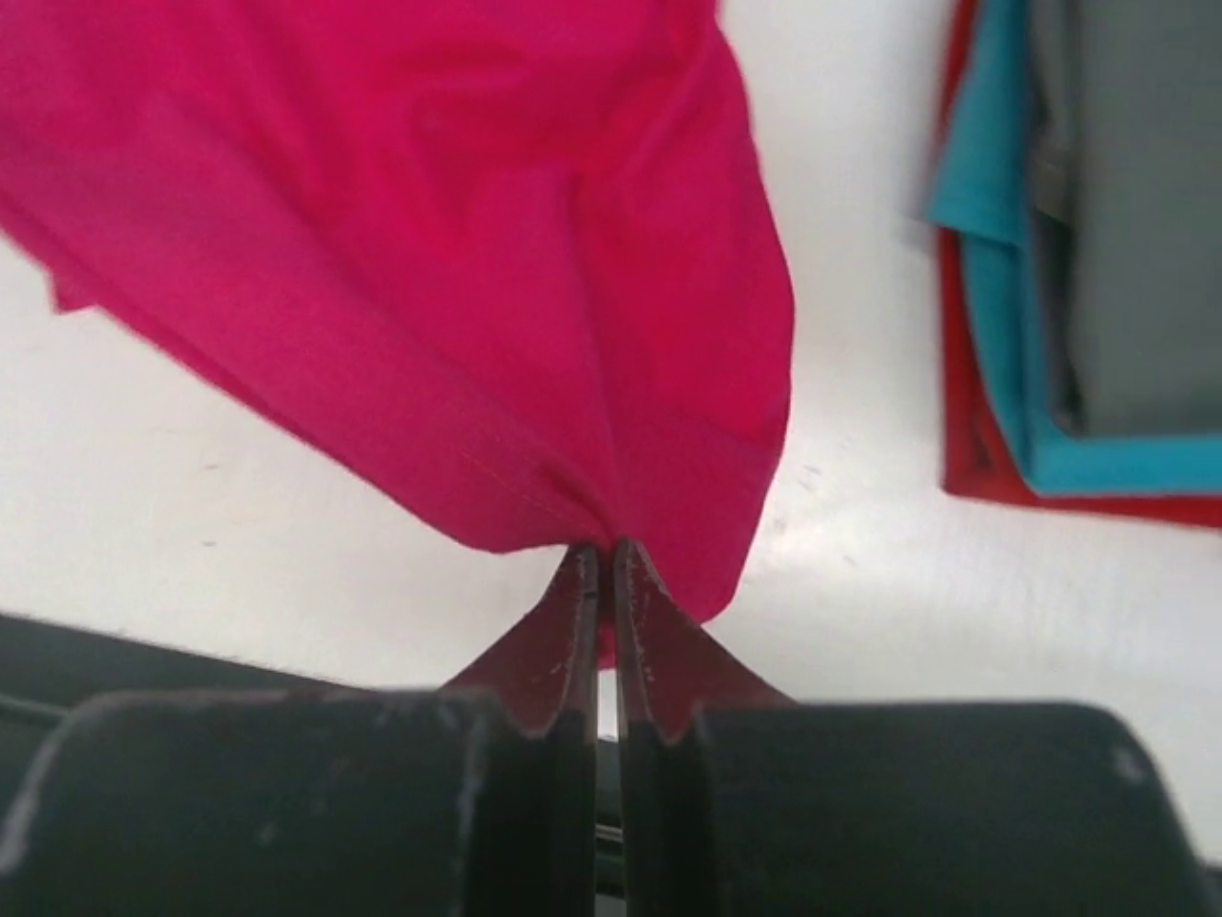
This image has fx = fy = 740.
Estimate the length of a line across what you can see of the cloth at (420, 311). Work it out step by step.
Real size ≈ 28.0 cm
Edge pixels: (58, 311), (793, 311)
Size in pixels = 793 − 58 = 735 px
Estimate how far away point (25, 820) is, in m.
0.03
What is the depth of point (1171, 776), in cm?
26.8
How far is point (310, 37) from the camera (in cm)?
25.7
